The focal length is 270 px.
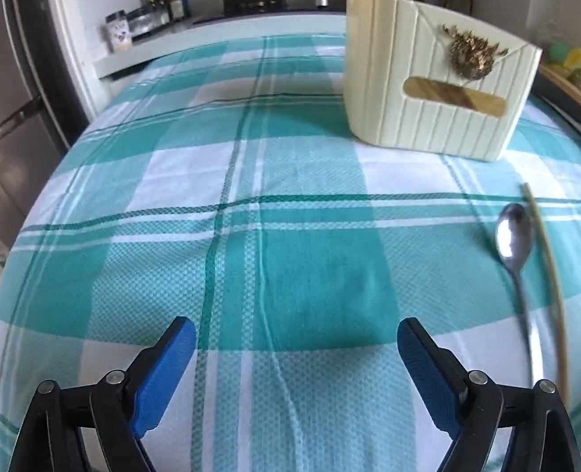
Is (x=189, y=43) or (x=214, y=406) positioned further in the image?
(x=189, y=43)

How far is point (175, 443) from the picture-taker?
0.09 meters

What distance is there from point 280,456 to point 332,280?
0.09 meters

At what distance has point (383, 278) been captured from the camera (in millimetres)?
139

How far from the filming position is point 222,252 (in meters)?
0.15

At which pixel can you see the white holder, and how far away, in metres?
(439, 85), 0.159 metres

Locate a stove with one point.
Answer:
(253,0)

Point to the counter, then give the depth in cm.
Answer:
(297, 240), 15.7 cm

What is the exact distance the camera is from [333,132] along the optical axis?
0.23 metres

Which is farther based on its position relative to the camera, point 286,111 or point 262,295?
point 286,111

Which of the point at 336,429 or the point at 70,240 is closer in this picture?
the point at 336,429

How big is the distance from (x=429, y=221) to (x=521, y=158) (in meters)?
0.18

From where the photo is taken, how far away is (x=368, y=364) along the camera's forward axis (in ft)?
0.37

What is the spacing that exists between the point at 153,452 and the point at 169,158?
0.716ft

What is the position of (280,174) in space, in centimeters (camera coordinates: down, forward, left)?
(-4.4, 19.4, 0.7)

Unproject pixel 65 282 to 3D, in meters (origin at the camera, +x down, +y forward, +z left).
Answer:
(0.031, 0.144, 0.160)

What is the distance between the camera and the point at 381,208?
0.556 ft

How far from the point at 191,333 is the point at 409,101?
205 millimetres

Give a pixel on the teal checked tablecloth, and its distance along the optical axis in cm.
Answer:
[297,262], 14.8 cm

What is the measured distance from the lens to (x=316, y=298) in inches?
5.31

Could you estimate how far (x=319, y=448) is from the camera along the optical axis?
0.09m
